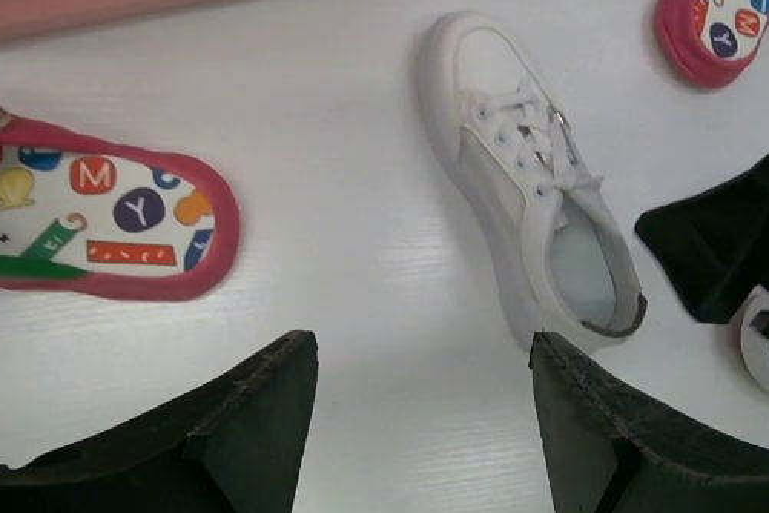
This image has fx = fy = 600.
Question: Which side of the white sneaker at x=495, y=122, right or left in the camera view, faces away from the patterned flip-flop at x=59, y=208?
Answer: Right.

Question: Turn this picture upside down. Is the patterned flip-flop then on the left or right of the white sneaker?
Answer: Right.

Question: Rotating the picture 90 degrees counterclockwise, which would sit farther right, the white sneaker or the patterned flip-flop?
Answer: The patterned flip-flop.

